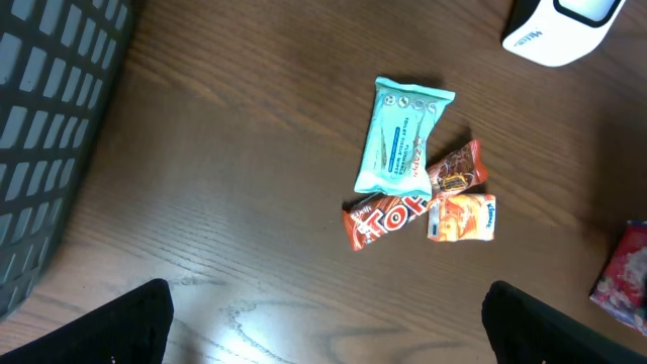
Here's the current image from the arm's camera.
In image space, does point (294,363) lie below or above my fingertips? Below.
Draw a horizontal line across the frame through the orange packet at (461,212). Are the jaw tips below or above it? Below.
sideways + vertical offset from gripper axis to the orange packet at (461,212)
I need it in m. Right by 0.154 m / down by 0.122 m.
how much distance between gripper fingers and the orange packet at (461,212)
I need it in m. 0.316 m.
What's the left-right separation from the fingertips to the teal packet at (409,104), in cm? Right by 8.9 cm.
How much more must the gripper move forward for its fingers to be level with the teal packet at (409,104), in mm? 276 mm.
